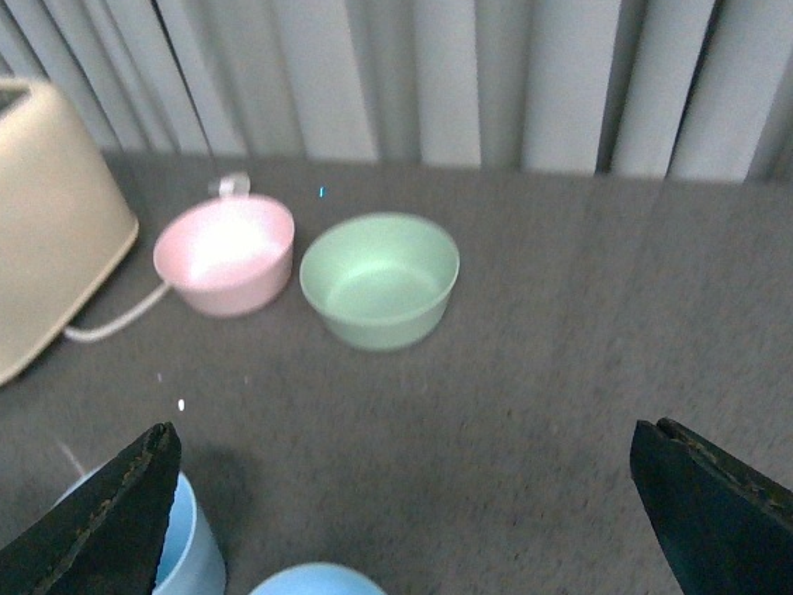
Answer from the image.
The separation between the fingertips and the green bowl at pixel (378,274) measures thirty-seven centimetres.
